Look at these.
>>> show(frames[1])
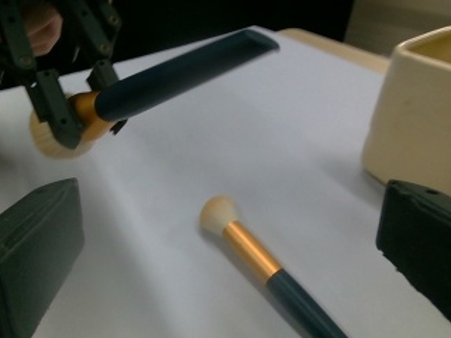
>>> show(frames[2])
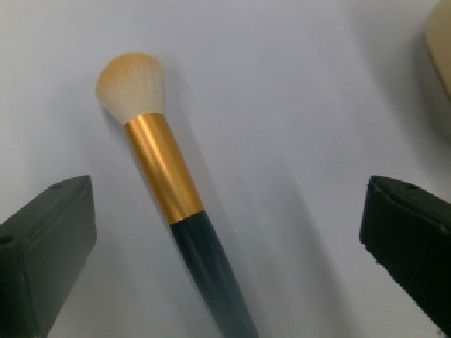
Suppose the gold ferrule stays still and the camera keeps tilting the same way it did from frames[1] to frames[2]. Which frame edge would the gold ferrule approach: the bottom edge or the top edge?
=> The top edge
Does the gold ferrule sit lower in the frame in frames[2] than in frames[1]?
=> No
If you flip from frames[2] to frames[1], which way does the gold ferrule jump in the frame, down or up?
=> Down
